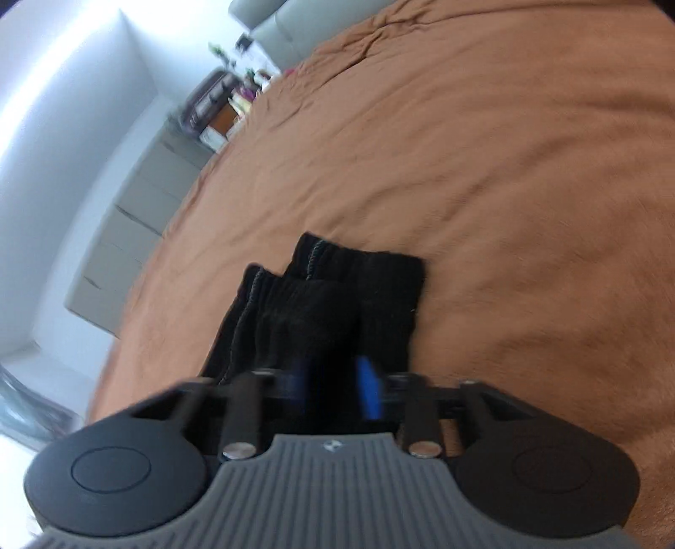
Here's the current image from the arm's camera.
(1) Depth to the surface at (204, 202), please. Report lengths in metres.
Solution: About 0.877 meters from the camera.
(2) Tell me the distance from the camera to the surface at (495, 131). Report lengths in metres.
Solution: Its depth is about 0.188 meters.
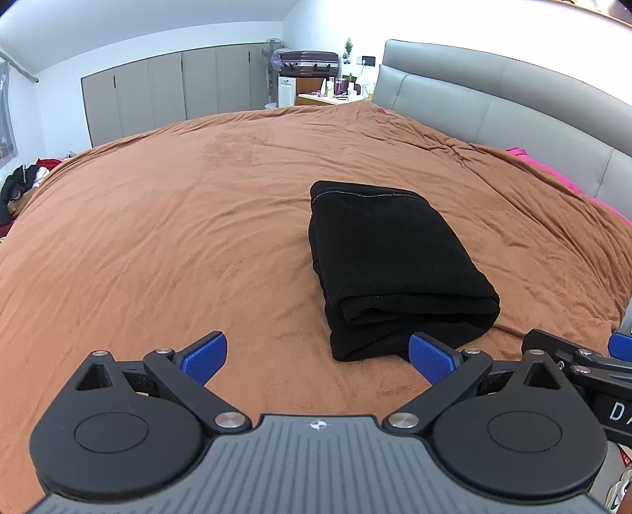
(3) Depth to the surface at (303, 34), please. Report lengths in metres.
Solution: About 2.635 meters from the camera.
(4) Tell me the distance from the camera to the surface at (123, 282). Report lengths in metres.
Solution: Its depth is about 0.344 meters.
